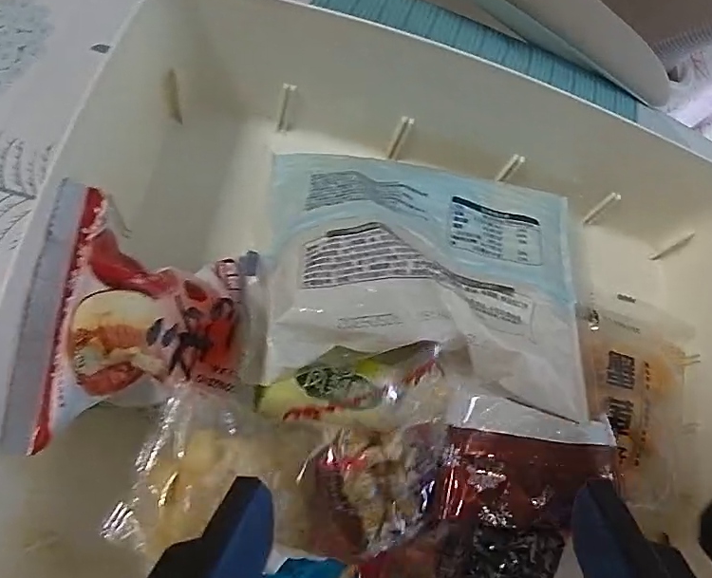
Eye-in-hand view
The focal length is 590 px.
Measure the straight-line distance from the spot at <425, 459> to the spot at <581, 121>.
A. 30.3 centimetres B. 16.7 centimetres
B
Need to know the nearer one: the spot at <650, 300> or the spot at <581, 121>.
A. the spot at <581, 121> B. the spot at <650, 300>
A
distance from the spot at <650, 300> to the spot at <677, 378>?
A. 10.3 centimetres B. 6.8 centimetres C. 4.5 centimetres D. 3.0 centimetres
B
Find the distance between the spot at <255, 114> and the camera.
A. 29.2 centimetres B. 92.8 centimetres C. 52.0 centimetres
A
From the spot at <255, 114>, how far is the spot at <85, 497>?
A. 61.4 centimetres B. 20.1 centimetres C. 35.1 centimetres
B
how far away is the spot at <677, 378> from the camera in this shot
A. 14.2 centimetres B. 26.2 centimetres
B
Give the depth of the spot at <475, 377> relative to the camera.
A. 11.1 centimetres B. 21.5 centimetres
B
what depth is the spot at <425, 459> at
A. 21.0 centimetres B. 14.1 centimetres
A
